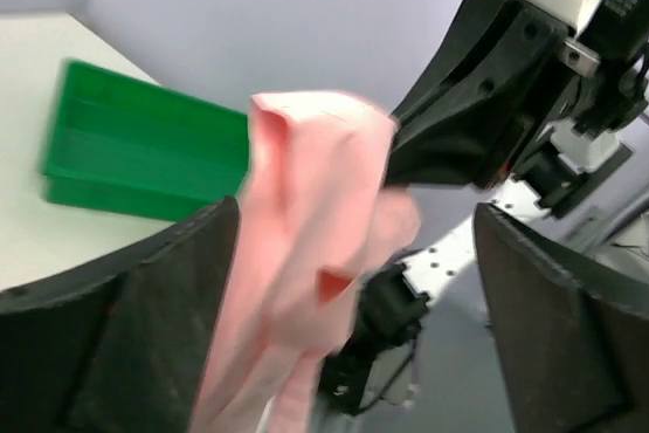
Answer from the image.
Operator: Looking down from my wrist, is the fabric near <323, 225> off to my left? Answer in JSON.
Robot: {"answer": true}
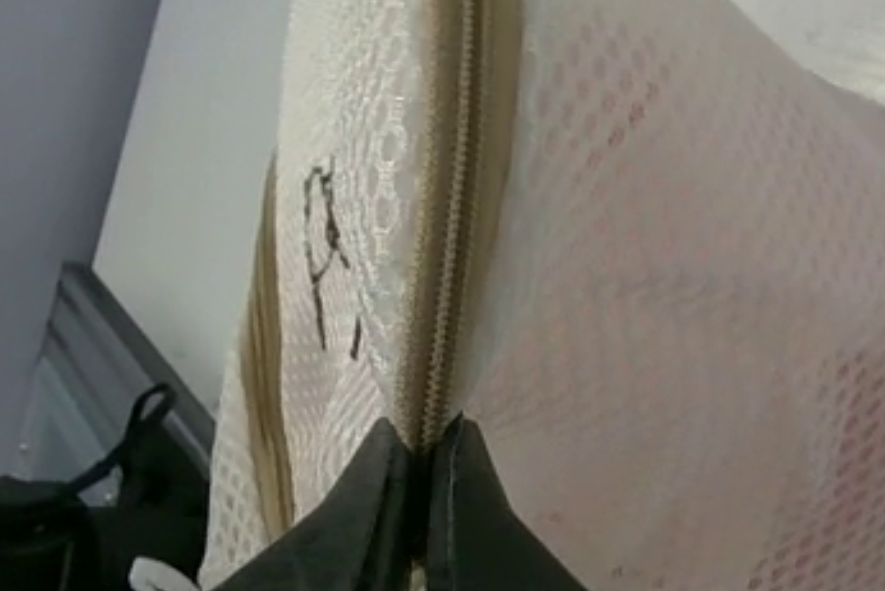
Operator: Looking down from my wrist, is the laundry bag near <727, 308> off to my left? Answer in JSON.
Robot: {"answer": false}
